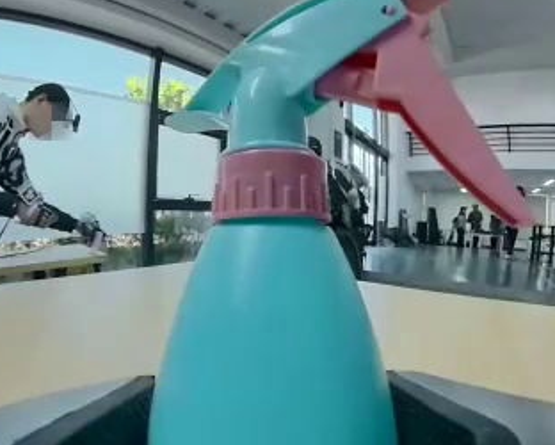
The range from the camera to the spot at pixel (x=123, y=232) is 7.4 feet.
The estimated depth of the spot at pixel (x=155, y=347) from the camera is 1.0 feet.
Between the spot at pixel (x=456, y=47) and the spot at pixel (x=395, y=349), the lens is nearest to the spot at pixel (x=395, y=349).
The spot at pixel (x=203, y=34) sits 7.7 feet from the camera.
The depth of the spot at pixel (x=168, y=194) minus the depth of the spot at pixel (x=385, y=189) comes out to -12.9 feet.
